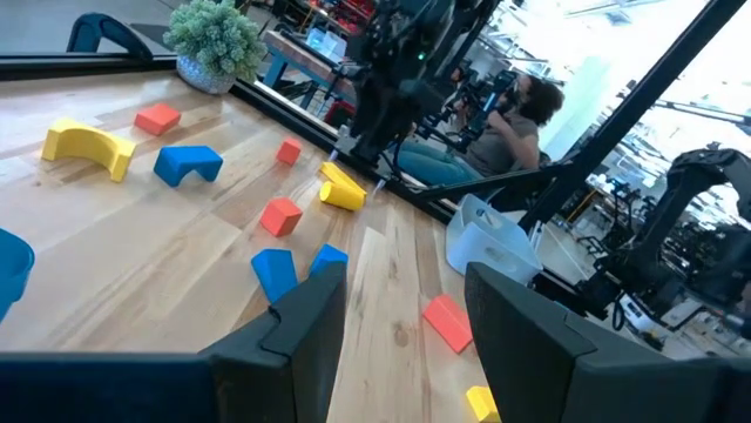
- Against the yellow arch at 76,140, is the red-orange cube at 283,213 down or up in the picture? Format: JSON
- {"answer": "down"}
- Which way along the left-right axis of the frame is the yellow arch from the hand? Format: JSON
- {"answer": "left"}
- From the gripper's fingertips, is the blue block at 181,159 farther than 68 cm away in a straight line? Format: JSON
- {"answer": false}
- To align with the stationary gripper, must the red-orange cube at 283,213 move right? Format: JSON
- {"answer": true}
